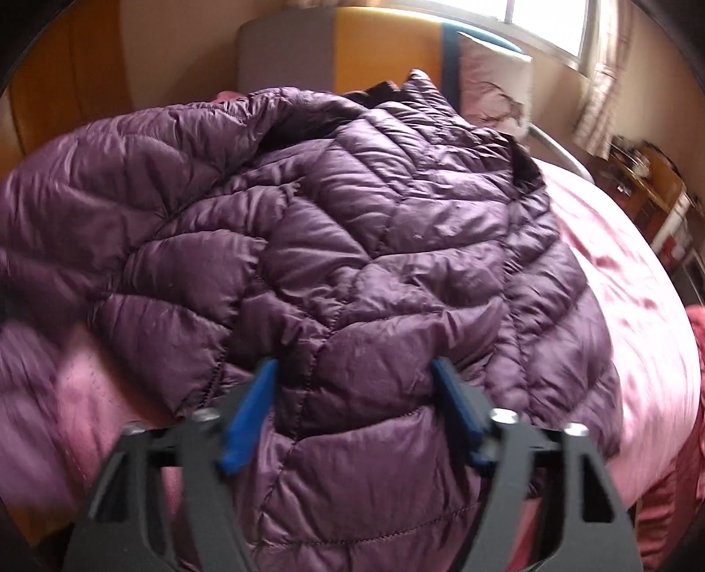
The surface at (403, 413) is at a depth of 10.1 centimetres.
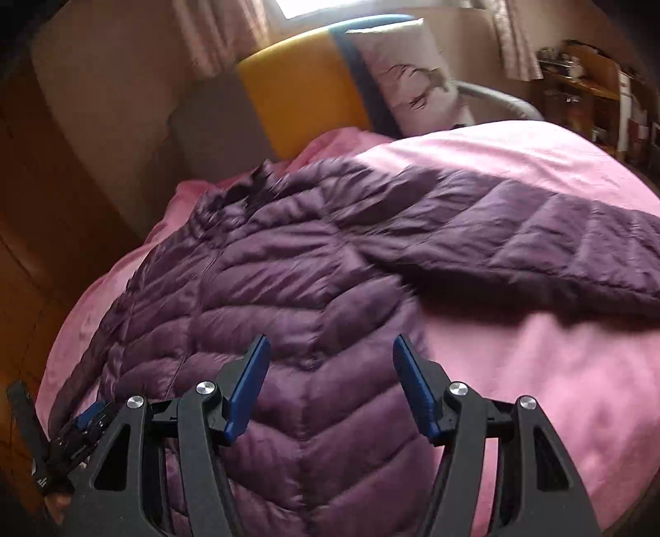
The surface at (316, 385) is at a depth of 16.5 centimetres.
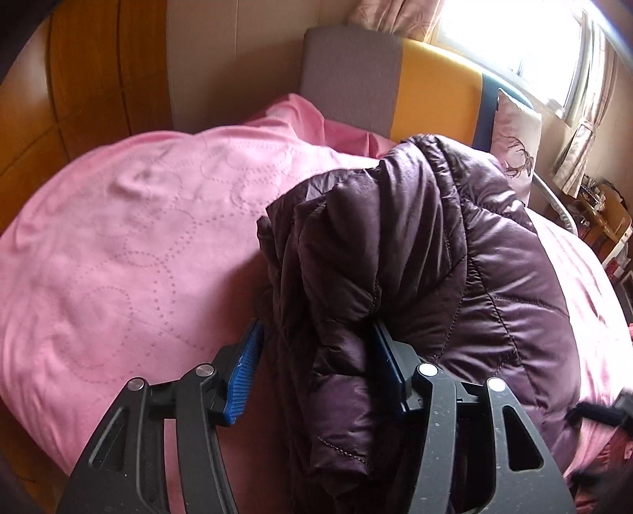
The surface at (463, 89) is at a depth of 69.5 centimetres.
